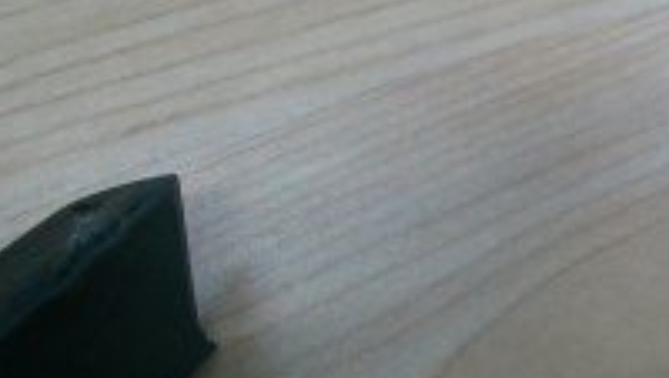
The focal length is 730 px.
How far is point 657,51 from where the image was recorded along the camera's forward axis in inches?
4.21

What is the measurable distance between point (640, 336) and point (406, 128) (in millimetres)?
45

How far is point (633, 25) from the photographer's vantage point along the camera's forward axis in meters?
0.110

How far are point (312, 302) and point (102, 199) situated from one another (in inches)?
1.21

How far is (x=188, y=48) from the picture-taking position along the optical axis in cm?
12.2

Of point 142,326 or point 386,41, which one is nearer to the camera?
point 142,326

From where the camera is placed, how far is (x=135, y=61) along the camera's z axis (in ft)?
0.402

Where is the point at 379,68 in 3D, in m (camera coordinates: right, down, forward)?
(0.007, -0.019, 0.114)

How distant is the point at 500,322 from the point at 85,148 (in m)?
0.067

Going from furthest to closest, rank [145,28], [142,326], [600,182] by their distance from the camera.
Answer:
[145,28], [600,182], [142,326]

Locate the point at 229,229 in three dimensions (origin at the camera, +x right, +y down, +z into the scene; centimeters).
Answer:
(-1.4, 0.6, 10.7)

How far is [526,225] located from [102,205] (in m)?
0.054

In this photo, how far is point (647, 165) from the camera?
100 millimetres

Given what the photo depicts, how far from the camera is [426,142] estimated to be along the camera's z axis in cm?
10.8

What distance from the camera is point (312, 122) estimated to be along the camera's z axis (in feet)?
0.369

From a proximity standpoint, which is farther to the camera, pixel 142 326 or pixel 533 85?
pixel 533 85

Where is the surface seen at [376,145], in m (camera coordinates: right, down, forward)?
(0.007, -0.006, 0.109)

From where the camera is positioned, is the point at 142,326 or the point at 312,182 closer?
the point at 142,326

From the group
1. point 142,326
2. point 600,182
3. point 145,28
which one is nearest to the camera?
point 142,326

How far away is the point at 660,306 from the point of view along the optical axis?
9.1 cm

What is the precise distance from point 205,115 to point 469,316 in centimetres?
5.1

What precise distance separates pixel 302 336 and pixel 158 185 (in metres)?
0.029

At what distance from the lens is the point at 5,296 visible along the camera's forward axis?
6.6 centimetres
